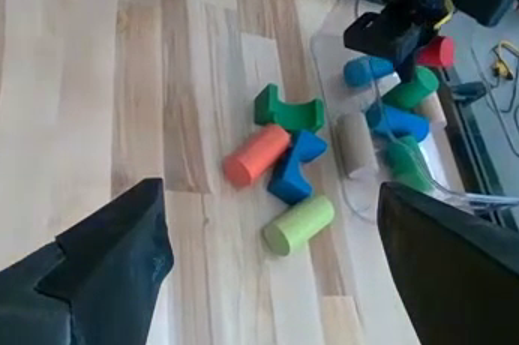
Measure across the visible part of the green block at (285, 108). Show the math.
Actual size ≈ 6.8 cm
Endpoints: (254, 102), (323, 116)
Size in the image = √((323 − 254)² + (116 − 102)²) = 70 px
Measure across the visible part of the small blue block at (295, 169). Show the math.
Actual size ≈ 6.6 cm
Endpoints: (285, 201), (308, 133)
Size in the image = √((308 − 285)² + (201 − 133)²) = 72 px
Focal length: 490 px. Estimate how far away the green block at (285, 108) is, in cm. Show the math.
Distance from the camera = focal length × actual size / size in the image = 490 × 6.8 / 70 = 47.6 cm
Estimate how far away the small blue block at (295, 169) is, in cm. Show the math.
Distance from the camera = focal length × actual size / size in the image = 490 × 6.6 / 72 = 44.9 cm
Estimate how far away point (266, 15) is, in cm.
55.1
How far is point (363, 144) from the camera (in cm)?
47.4
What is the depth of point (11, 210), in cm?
33.5
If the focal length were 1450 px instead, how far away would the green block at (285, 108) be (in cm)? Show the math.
Distance from the camera = focal length × actual size / size in the image = 1450 × 6.8 / 70 = 140.9 cm
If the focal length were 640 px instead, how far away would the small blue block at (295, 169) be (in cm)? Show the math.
Distance from the camera = focal length × actual size / size in the image = 640 × 6.6 / 72 = 58.7 cm
